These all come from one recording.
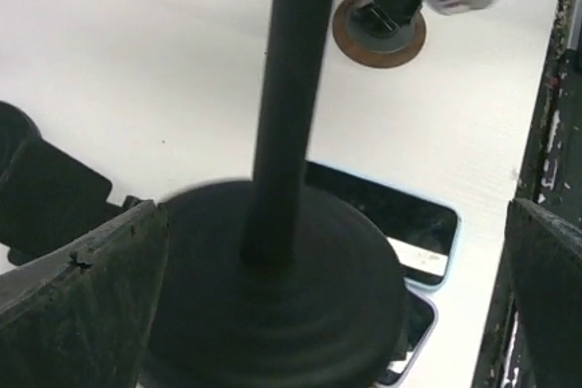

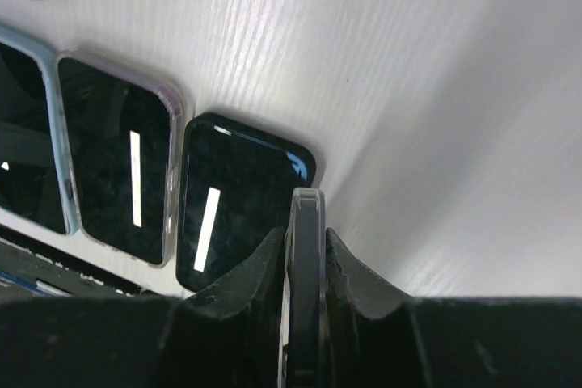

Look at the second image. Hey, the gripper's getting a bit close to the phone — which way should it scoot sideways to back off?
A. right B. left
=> A
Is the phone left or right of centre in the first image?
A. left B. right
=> B
